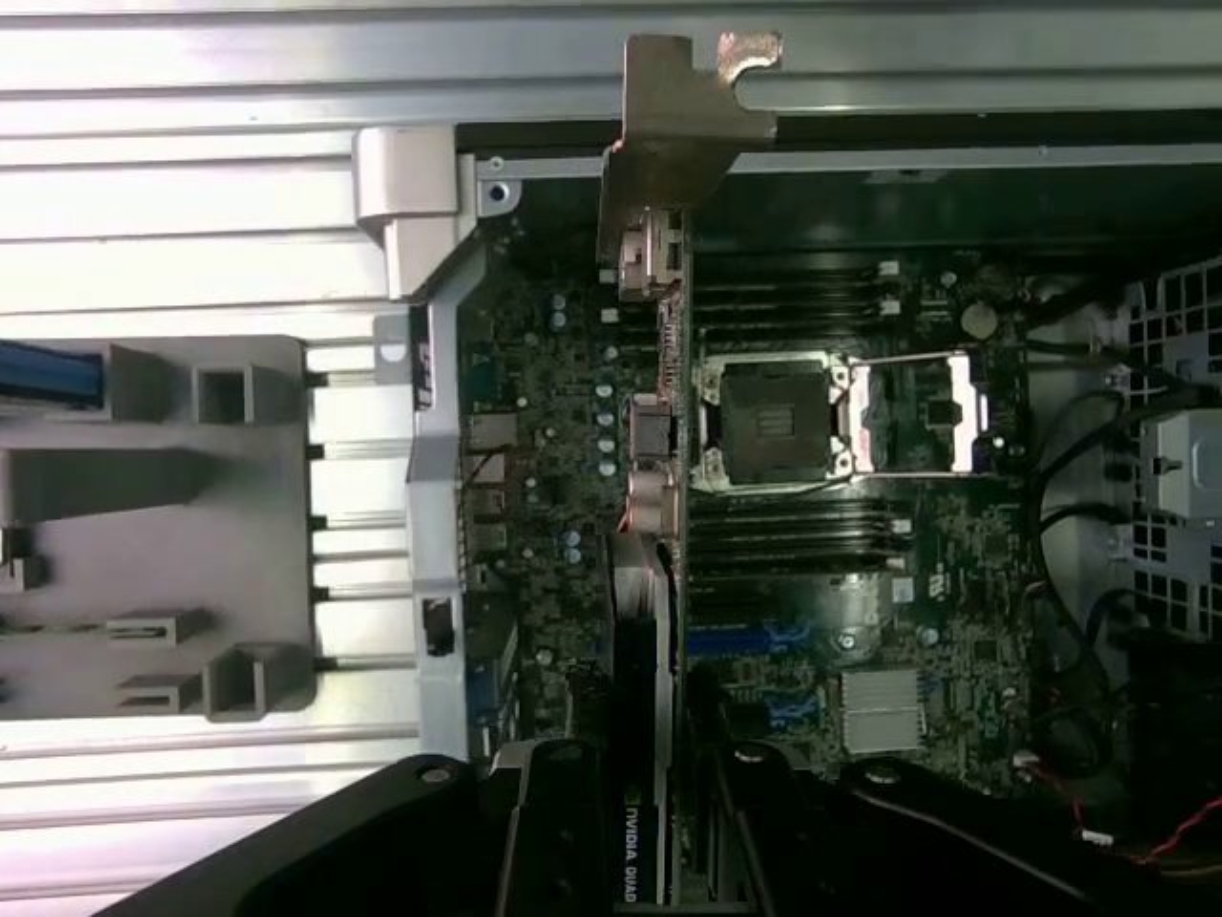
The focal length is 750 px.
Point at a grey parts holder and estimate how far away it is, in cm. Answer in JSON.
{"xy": [193, 554], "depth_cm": 41.2}
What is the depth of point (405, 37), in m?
0.413
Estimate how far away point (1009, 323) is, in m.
0.410
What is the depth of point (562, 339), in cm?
40.1
